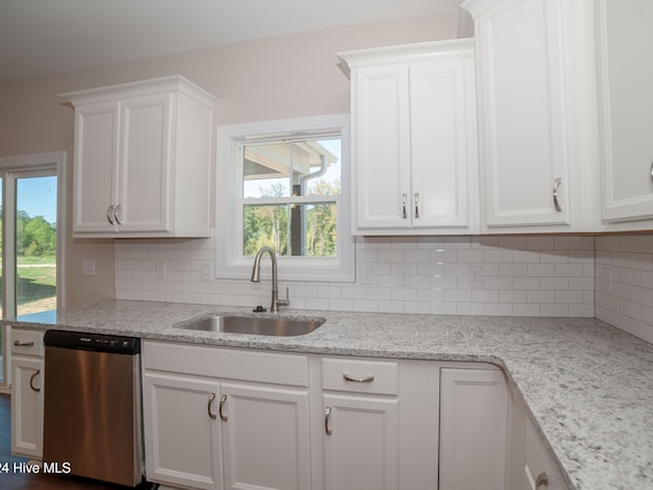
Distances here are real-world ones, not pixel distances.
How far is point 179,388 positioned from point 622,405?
1.76 meters

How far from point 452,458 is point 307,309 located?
118 centimetres

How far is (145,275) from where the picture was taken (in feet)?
8.86

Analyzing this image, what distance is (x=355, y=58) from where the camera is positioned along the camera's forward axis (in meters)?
1.88

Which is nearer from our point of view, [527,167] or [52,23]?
[527,167]

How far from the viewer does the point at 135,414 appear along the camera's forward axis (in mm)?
1797

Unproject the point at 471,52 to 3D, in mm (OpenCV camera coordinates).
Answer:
(727, -960, 1734)

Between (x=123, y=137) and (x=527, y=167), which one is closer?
(x=527, y=167)

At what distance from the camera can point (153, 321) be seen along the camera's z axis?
2009 millimetres

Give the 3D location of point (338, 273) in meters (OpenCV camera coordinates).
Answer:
(0.08, 0.18, 2.28)

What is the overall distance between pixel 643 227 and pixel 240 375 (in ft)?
5.31

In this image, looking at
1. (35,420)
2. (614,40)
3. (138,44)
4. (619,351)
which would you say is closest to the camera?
(614,40)

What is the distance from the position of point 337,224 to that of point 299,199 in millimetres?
337

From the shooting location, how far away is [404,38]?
2179mm

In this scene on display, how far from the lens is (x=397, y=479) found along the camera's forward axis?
147 cm

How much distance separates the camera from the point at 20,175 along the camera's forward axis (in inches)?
125

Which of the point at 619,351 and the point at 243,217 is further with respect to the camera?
the point at 243,217

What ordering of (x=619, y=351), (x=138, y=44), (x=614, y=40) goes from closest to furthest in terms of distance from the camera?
(x=614, y=40)
(x=619, y=351)
(x=138, y=44)

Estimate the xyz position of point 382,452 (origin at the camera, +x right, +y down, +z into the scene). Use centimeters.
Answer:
(24, 88, 148)

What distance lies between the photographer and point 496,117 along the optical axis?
61.9 inches

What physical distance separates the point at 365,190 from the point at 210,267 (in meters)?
1.31

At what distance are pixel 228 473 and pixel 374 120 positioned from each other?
190 centimetres

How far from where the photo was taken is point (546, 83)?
1.40 m
